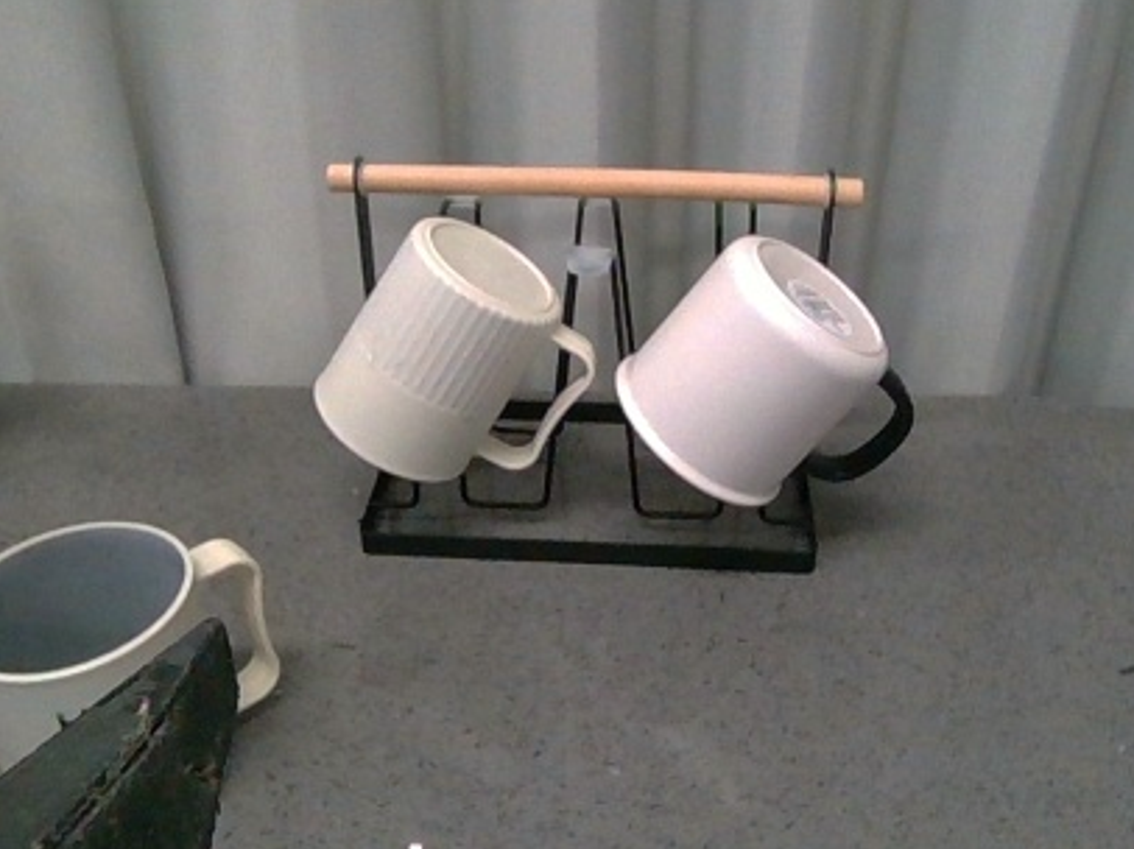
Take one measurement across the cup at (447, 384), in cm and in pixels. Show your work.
Real size ≈ 11.6 cm
Edge pixels: (389, 472), (530, 261)
Size in the image = √((530 - 389)² + (472 - 261)²) = 254 px
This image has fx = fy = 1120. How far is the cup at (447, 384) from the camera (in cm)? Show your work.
Distance from the camera = focal length × real size / size in the image = 1120 × 11.6 / 254 = 51.1 cm
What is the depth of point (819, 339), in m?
0.45
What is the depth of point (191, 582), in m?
0.39
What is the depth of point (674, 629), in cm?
51.0
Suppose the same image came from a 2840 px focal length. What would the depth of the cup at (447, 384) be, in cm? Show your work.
Distance from the camera = focal length × real size / size in the image = 2840 × 11.6 / 254 = 129.7 cm
